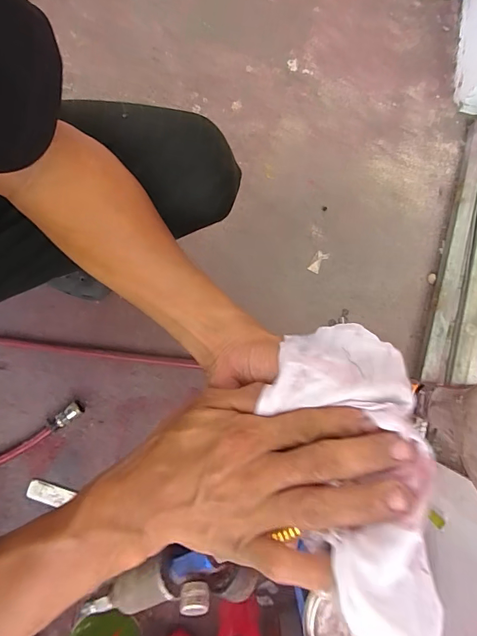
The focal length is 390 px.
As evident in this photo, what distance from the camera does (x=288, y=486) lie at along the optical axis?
258mm

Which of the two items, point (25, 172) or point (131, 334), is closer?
point (25, 172)

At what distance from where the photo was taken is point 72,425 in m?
0.64

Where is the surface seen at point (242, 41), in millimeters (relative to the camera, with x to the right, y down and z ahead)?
(7, -558, 685)

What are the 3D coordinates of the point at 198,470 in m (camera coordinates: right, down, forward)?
(-0.025, 0.091, 0.269)

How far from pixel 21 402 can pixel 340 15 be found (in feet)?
3.03

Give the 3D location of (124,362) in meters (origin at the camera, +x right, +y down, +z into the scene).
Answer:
(-0.183, 0.061, 0.643)

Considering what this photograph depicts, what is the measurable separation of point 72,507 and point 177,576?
0.11 m

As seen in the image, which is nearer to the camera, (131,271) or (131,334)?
(131,271)

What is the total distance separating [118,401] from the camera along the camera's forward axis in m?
0.64

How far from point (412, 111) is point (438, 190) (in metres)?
0.16

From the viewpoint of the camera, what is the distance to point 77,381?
646mm

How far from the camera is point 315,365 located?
276 mm

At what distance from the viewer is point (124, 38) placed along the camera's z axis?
2.268 feet

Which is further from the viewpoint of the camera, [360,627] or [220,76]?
[220,76]

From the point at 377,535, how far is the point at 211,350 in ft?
0.52

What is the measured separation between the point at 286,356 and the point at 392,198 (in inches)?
20.17

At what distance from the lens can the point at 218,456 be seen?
26.5 centimetres

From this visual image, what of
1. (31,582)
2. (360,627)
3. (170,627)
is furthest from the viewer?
(170,627)

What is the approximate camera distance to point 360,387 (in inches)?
10.26

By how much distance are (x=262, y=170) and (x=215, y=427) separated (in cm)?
52.5

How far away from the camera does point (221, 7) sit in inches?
27.23

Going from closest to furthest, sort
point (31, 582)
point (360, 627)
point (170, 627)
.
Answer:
1. point (360, 627)
2. point (31, 582)
3. point (170, 627)
